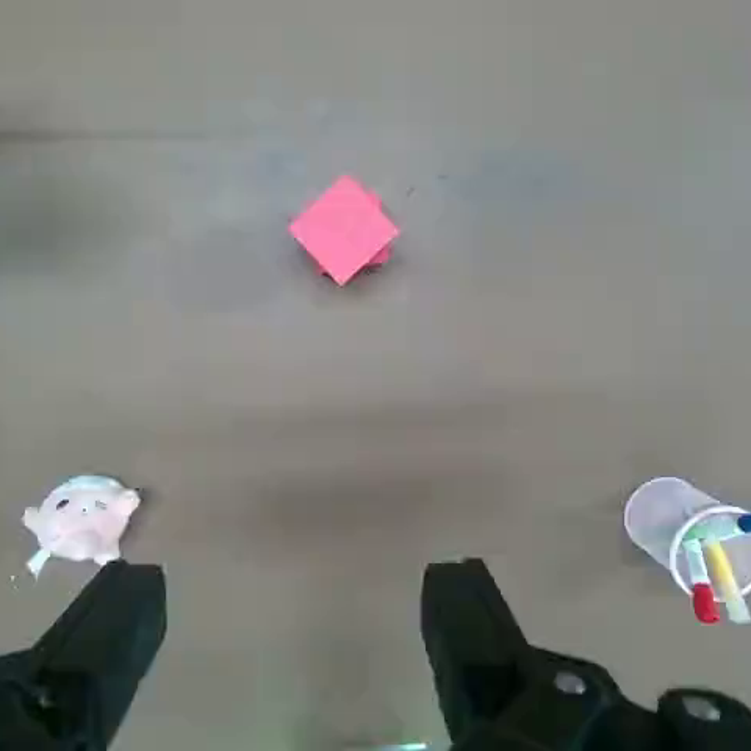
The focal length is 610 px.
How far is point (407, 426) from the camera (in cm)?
60.6
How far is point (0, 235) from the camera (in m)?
0.57
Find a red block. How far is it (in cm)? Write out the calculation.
Pixel: (343, 227)
Opposite edges: (316, 262), (379, 203)
Size in the image = √((379 - 316)² + (262 - 203)²) = 86 px
Real size ≈ 6.4 cm
Distance = focal length · real size / size in the image = 610 · 6.4 / 86 = 45.4 cm
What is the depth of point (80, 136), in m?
0.56
